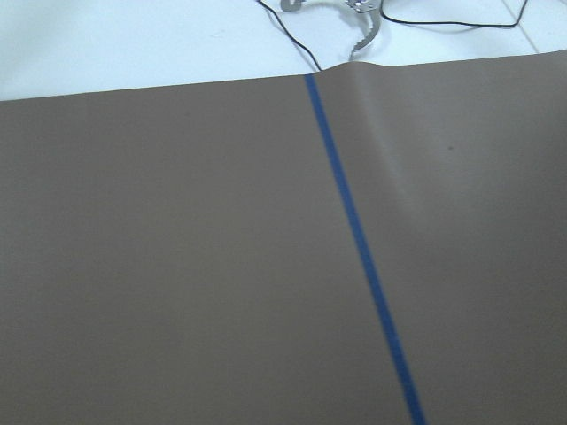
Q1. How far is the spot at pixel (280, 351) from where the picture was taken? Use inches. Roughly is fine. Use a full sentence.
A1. The spot at pixel (280, 351) sits 12 in from the camera.

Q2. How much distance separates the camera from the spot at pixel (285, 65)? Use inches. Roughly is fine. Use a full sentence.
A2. Measured from the camera, the spot at pixel (285, 65) is 22 in away.

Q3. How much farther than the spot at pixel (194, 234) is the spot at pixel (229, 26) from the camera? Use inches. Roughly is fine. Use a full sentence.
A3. Seen from the camera, the spot at pixel (229, 26) lies further off than the spot at pixel (194, 234) by about 9 in.

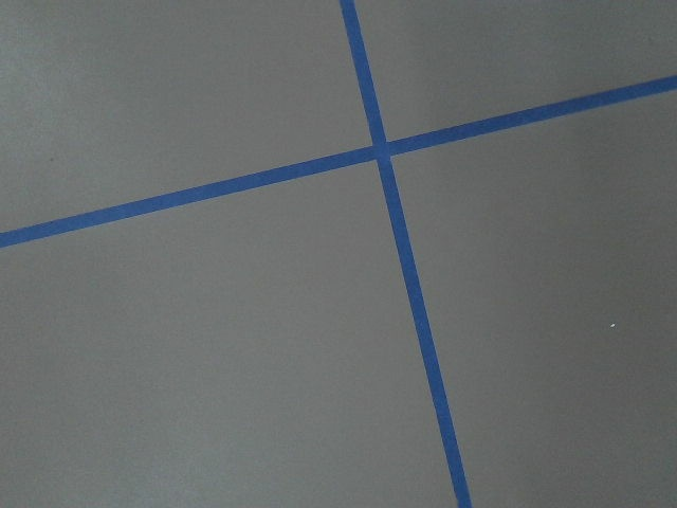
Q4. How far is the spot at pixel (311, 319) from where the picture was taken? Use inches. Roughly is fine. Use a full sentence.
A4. The spot at pixel (311, 319) sits 14 in from the camera.

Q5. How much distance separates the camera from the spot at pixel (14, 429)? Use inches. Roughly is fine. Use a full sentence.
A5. Measured from the camera, the spot at pixel (14, 429) is 14 in away.

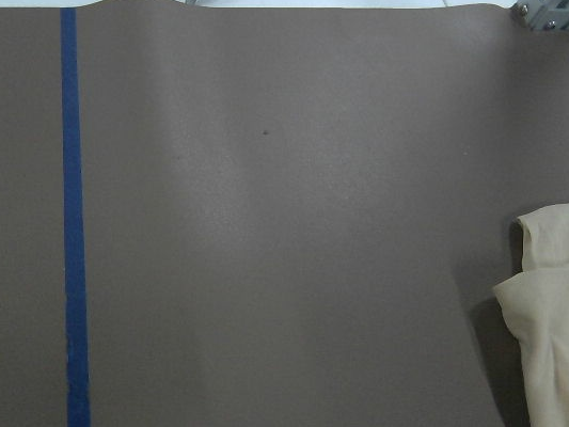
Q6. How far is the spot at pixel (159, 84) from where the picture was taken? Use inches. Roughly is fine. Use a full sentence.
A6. The spot at pixel (159, 84) sits 13 in from the camera.

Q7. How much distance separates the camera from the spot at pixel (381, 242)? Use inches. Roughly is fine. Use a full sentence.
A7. Measured from the camera, the spot at pixel (381, 242) is 12 in away.

